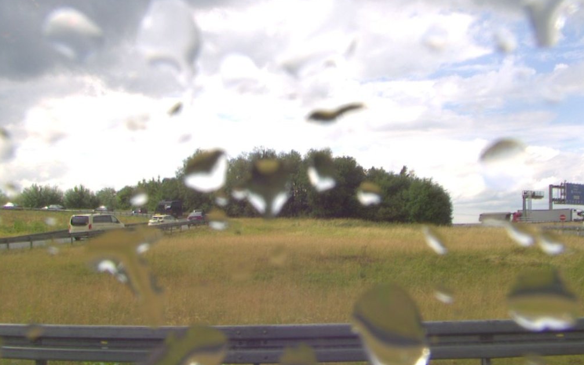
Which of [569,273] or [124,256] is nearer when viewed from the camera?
[569,273]

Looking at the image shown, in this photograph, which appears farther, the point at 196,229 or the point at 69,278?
the point at 196,229

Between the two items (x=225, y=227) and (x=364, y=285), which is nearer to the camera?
(x=364, y=285)

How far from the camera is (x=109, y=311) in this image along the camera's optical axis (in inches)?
483

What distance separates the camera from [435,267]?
25940 mm

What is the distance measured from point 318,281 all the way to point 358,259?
5.69 metres

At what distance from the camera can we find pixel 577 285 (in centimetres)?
2071

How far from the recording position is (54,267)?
23.4 metres

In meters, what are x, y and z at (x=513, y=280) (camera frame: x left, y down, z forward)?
(-8.88, 3.80, 22.84)

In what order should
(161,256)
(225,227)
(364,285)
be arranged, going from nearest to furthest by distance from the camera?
(364,285) → (161,256) → (225,227)

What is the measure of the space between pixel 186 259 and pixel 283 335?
19.8 meters

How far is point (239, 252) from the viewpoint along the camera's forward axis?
30780 millimetres

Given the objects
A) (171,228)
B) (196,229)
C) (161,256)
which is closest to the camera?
(161,256)

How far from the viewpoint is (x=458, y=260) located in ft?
90.1

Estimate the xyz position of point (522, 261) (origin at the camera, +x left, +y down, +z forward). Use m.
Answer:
(-10.79, 3.60, 26.76)

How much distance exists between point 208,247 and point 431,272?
547 inches

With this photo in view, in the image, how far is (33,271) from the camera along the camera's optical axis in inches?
867

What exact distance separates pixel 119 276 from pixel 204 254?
7.37 metres

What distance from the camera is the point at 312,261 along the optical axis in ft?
92.4

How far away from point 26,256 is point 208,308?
16.2 metres

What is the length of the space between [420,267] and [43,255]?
59.8 feet

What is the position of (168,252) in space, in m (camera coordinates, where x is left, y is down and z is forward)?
(6.66, 3.66, 30.25)

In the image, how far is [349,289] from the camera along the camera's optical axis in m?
21.1
